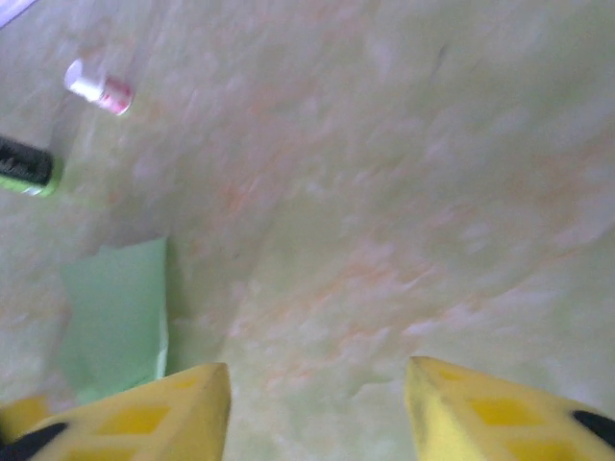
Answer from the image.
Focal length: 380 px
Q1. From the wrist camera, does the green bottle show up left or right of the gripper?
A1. left

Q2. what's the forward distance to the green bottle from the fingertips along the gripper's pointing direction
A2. 29.8 cm

